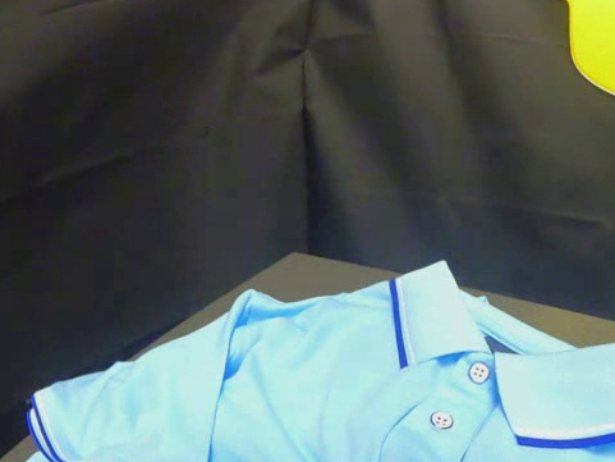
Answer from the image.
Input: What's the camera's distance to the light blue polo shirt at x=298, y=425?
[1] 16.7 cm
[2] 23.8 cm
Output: 1
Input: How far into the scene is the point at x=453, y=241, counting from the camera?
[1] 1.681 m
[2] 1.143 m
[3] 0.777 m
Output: 3
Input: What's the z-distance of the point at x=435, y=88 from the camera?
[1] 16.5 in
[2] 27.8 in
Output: 2
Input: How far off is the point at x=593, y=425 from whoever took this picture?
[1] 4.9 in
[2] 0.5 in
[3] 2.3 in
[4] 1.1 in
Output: 1
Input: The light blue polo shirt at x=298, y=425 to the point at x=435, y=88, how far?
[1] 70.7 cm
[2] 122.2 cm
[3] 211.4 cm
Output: 1
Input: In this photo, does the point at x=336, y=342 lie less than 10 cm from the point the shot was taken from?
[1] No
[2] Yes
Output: 1
